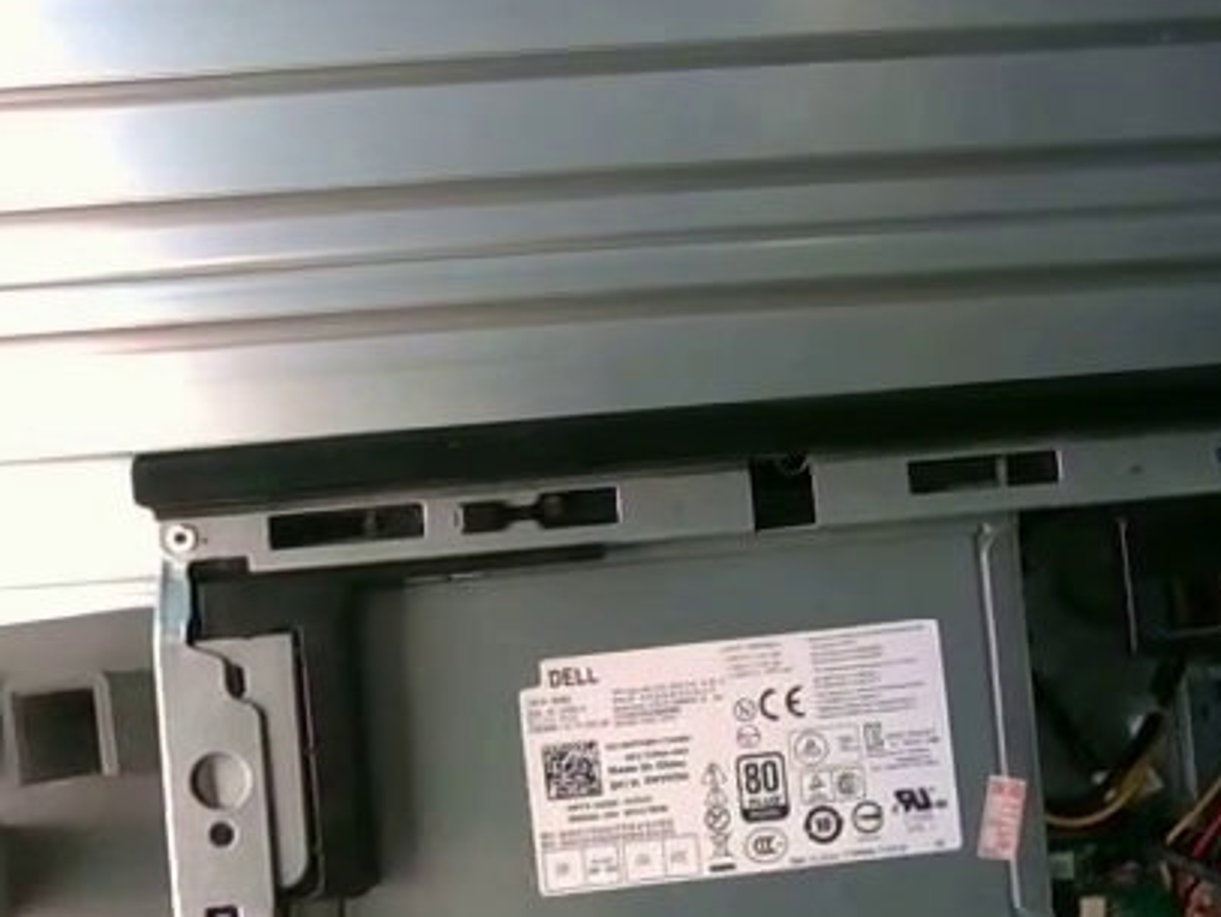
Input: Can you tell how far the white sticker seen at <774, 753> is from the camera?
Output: 21.8 cm, roughly.
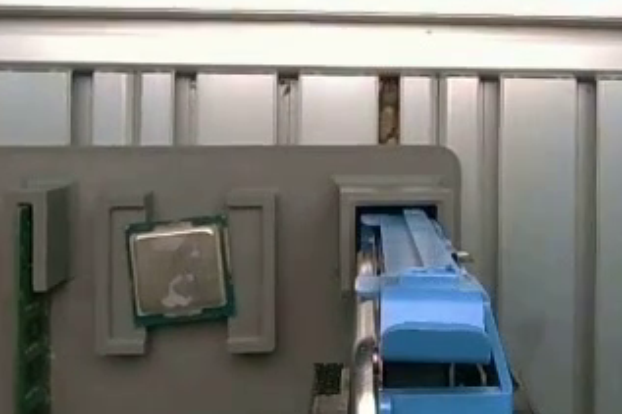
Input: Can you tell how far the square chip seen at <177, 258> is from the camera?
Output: 28.4 cm, roughly.
